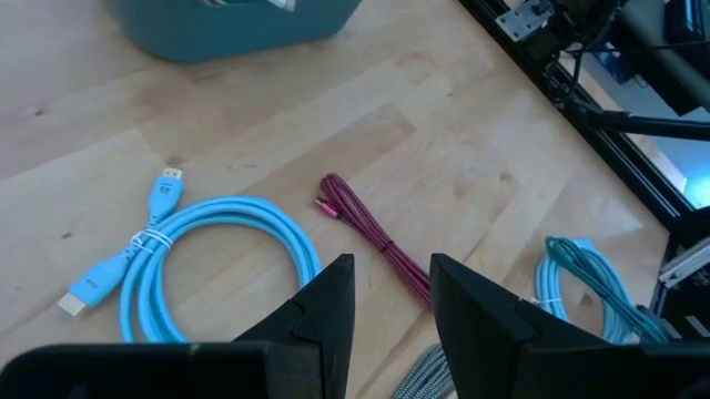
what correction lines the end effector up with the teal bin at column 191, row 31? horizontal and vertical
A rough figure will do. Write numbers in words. fifteen centimetres to the left, nine centimetres up
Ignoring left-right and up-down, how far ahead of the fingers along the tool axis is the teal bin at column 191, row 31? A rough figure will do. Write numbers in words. twenty-four centimetres
